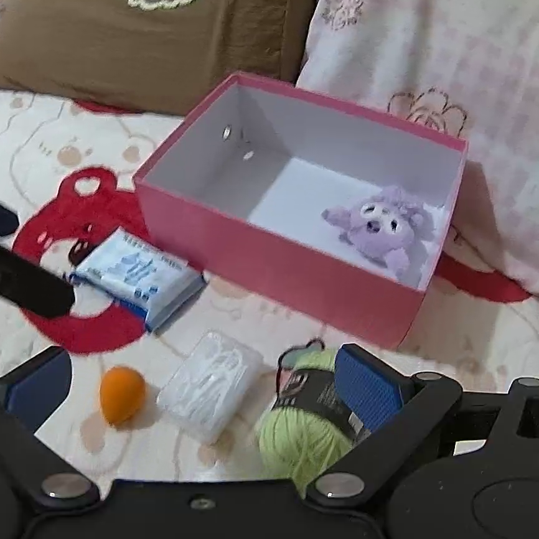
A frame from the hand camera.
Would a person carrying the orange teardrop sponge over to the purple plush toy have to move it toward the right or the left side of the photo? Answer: right
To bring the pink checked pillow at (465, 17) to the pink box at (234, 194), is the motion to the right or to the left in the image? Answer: left
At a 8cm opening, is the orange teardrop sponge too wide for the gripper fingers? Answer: no
